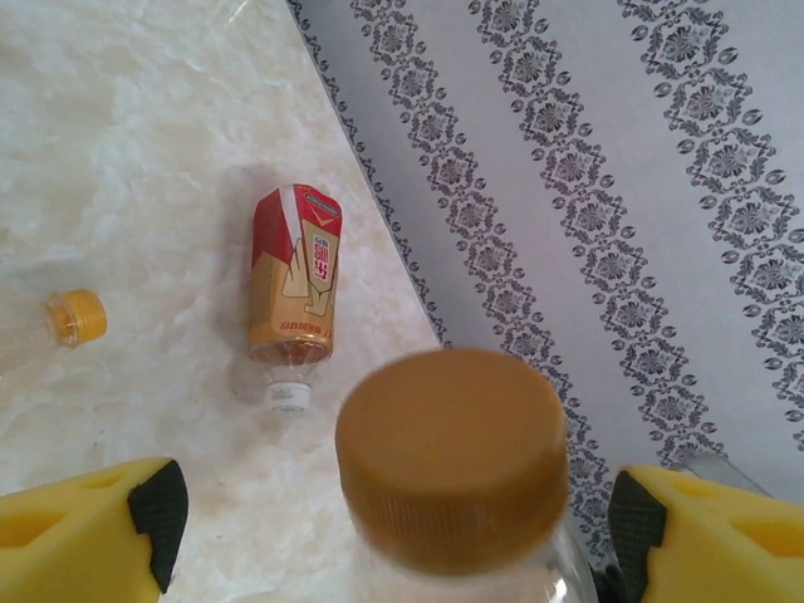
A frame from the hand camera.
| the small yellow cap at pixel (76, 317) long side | 0.027 metres |
